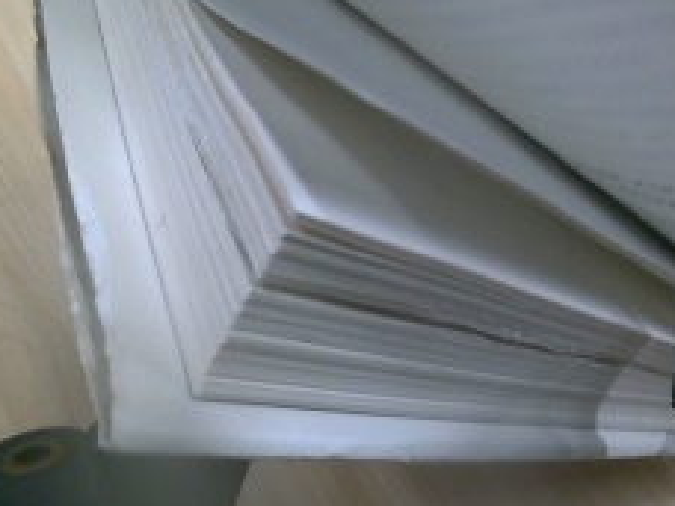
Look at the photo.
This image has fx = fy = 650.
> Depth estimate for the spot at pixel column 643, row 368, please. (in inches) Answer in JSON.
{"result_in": 4.5}
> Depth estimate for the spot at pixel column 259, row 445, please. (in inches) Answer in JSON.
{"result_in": 3.0}
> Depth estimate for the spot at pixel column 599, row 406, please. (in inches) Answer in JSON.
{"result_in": 4.7}
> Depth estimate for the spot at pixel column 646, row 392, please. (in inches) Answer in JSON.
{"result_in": 4.9}
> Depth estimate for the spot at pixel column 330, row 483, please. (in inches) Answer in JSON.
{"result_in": 6.7}
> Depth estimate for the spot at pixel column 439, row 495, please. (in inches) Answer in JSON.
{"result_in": 6.7}
